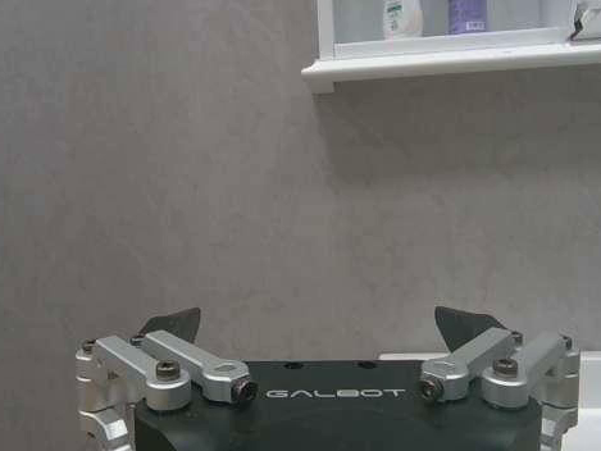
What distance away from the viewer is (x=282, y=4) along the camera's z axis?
2.185ft

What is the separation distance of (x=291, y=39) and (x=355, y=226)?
270mm

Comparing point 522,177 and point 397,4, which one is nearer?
point 397,4

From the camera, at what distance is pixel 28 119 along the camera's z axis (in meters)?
0.729

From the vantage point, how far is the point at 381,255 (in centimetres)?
69.6

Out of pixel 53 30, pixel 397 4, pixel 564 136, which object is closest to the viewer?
pixel 397 4

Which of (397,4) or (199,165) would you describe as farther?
(199,165)

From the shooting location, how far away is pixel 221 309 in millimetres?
733

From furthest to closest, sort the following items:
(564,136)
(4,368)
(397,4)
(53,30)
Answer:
(4,368), (53,30), (564,136), (397,4)

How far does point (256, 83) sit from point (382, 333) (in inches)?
15.28

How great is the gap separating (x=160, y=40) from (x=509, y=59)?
45.7 centimetres

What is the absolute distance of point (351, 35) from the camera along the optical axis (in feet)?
2.170

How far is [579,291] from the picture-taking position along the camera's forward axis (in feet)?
2.208

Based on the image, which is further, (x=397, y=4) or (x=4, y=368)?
(x=4, y=368)

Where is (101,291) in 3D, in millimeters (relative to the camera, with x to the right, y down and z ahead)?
(-297, 98, 751)

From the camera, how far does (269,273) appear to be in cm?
71.8

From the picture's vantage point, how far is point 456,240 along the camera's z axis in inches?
26.84

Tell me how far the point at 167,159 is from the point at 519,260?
0.505 meters

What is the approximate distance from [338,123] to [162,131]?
0.251 meters

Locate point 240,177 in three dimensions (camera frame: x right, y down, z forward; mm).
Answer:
(-85, -68, 704)

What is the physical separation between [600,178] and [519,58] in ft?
0.748

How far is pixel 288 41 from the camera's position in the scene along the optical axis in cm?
67.2

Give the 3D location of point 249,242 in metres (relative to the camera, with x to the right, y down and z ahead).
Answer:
(-0.073, 0.024, 0.715)
